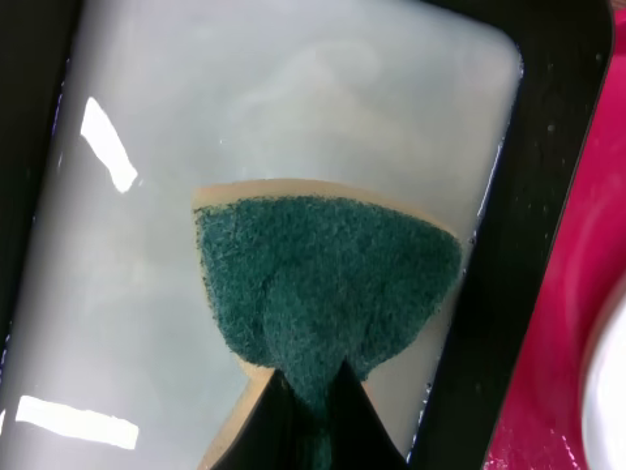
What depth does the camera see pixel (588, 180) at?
18.3 cm

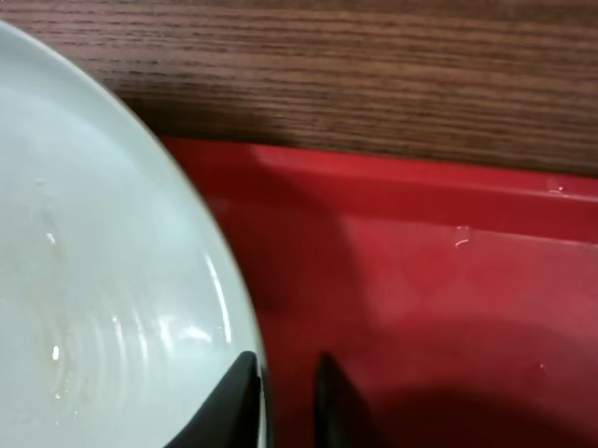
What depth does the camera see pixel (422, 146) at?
11.0 cm

